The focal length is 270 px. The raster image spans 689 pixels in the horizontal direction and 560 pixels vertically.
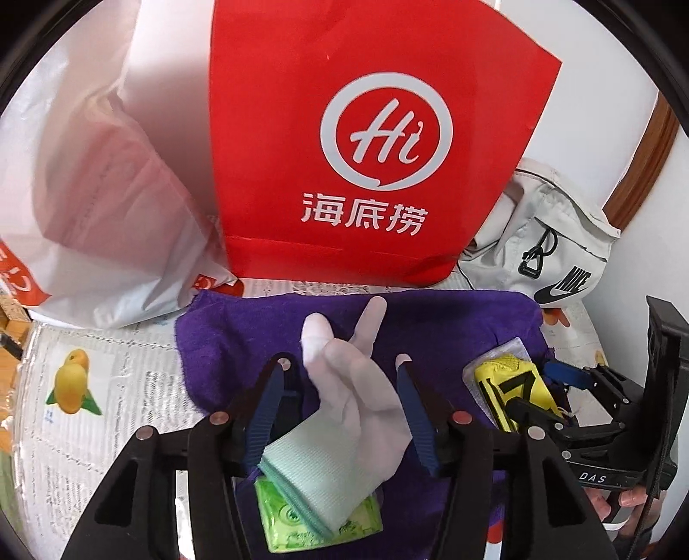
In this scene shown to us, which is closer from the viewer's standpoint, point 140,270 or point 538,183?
point 140,270

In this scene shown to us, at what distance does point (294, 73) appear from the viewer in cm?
10.4

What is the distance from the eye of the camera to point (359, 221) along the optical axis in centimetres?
19.7

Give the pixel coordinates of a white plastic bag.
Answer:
(95, 194)

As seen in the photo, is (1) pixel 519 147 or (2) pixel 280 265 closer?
(1) pixel 519 147

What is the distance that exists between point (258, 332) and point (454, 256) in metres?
0.19

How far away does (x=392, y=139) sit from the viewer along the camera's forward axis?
0.14m

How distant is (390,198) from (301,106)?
0.09m

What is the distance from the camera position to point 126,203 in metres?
0.12

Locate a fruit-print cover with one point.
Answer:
(86, 388)

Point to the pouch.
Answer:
(513, 392)

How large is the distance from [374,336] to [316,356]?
56mm

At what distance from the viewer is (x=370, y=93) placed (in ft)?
0.38

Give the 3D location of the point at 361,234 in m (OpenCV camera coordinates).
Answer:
(0.017, -0.052, 0.208)

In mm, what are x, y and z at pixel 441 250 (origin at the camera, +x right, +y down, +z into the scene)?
(93, -45, 229)

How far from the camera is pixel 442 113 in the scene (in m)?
0.12

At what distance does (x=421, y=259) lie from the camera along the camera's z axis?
237 mm

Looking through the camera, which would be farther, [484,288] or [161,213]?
[484,288]

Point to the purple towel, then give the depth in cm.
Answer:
[452,319], 25.5 cm

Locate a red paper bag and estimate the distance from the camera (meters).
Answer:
[370, 142], 0.144 meters

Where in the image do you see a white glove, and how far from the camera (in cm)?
(345, 401), 15.9 cm

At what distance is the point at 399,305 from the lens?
22.6 centimetres

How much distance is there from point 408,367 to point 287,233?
14.5 cm
